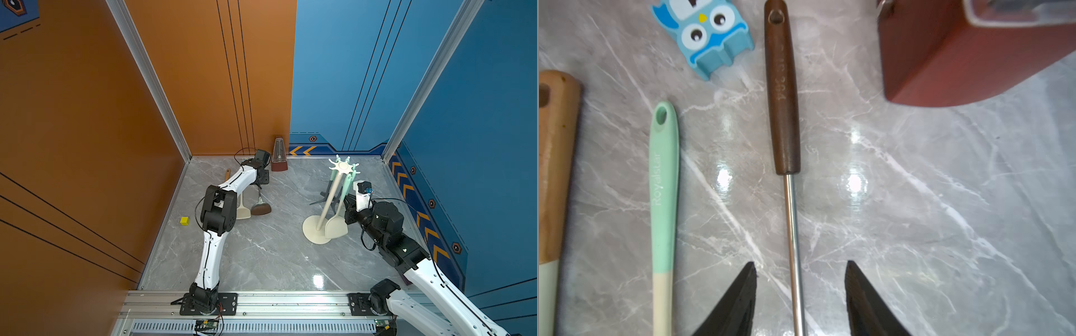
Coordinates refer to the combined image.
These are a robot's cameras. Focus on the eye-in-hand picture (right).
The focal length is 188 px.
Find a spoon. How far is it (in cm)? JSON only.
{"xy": [784, 146], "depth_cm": 12.6}
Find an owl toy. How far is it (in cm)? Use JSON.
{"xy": [704, 38], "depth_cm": 12.9}
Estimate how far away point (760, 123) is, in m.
0.144
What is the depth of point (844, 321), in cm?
13.6
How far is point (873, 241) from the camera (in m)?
0.139
